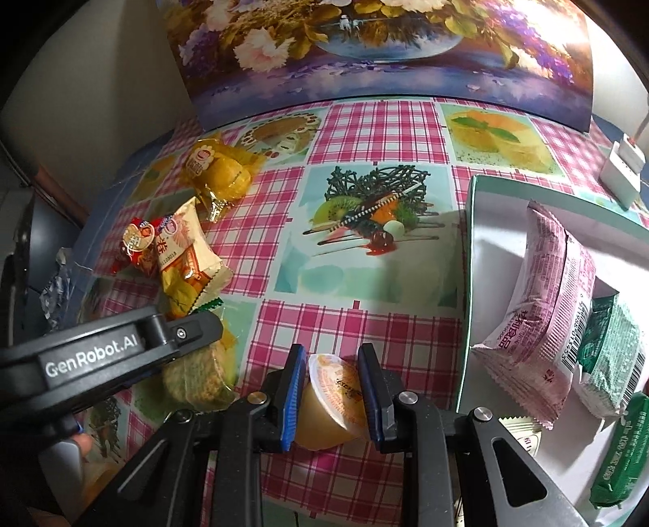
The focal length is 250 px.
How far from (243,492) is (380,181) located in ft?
0.641

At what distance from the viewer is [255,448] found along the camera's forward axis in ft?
0.196

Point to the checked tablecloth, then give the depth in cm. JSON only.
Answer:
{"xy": [365, 284], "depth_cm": 14.6}

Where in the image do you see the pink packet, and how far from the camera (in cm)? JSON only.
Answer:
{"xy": [536, 300], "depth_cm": 8.1}

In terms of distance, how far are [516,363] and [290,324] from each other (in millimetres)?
124

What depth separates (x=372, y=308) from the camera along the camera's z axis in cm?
13.9

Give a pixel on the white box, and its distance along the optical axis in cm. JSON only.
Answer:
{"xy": [471, 264], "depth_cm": 10.2}

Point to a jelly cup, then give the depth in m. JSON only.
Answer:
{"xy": [337, 401], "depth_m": 0.094}

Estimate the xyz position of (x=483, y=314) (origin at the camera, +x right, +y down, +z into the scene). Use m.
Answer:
(0.085, 0.016, 0.118)

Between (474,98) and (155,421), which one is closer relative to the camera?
(155,421)

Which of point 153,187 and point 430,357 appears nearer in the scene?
point 430,357

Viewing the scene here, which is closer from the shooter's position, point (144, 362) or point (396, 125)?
point (144, 362)

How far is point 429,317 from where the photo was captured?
0.128 m

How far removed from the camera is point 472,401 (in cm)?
10.1

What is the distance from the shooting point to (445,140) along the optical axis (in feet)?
0.588

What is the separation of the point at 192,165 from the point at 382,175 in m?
0.172

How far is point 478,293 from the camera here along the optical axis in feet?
0.402

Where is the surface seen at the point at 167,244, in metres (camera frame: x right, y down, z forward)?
(-0.118, -0.030, 0.154)

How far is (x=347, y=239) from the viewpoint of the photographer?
161mm

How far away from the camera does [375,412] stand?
74 millimetres

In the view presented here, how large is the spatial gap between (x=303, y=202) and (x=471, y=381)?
16.8 cm
